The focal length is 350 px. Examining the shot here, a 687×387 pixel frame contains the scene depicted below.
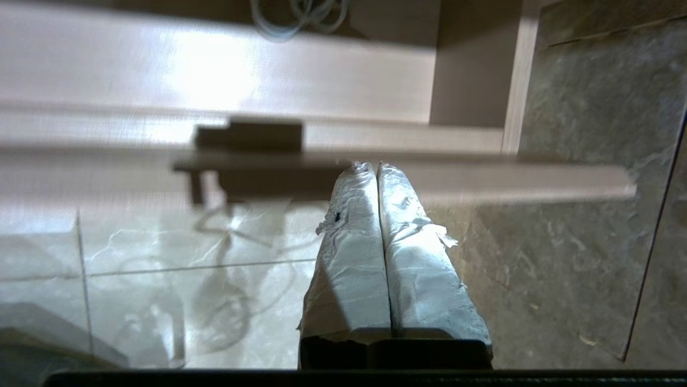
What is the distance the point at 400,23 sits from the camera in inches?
13.81

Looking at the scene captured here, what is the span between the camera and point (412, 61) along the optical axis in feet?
1.17

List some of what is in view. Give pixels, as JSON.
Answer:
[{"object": "cord", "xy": [308, 13]}]
